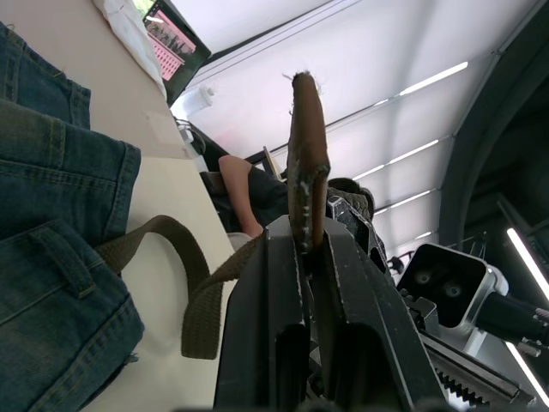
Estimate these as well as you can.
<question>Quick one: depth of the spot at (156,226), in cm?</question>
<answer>About 32.7 centimeters from the camera.</answer>
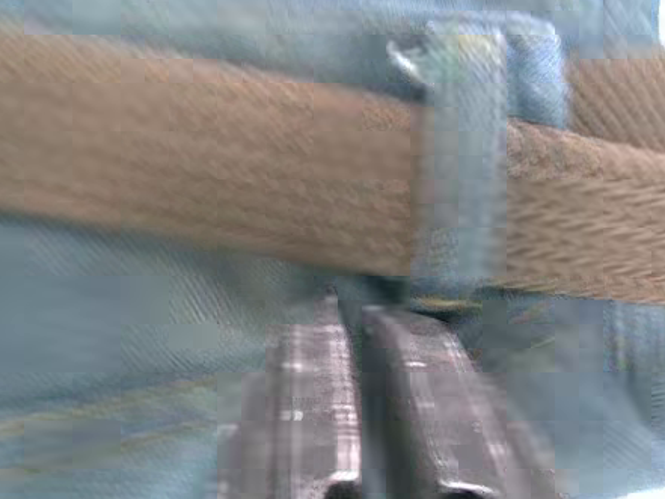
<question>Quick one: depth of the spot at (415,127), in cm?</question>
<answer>About 9.2 centimeters from the camera.</answer>
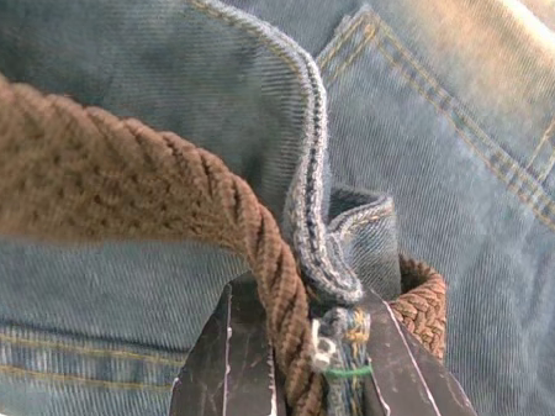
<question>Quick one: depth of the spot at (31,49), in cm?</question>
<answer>About 10.5 centimeters from the camera.</answer>
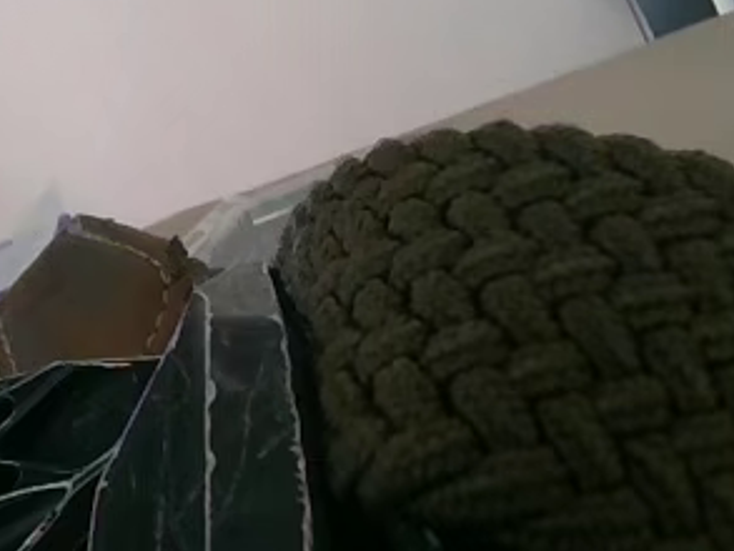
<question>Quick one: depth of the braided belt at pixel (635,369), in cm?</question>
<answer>About 6.8 centimeters from the camera.</answer>
